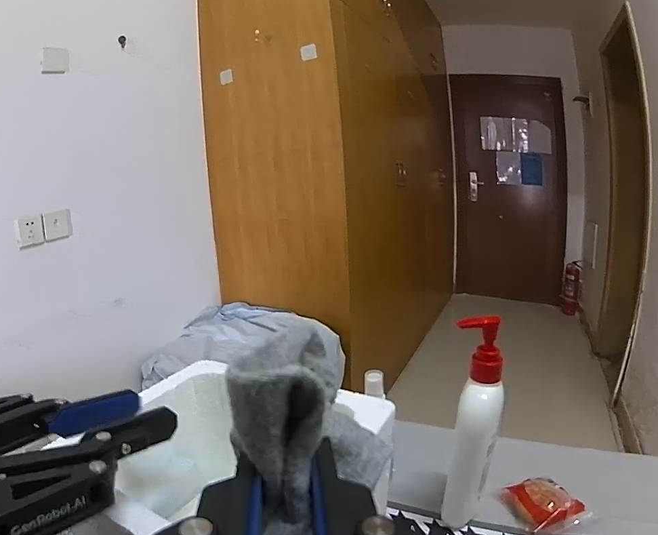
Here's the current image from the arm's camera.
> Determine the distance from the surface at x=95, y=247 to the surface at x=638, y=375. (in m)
2.258
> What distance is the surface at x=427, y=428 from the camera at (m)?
0.494
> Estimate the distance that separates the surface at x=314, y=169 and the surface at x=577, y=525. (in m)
1.324
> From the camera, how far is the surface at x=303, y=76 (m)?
1.380
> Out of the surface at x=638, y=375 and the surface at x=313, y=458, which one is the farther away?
surface at x=638, y=375
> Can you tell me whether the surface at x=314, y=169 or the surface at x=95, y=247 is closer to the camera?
surface at x=95, y=247
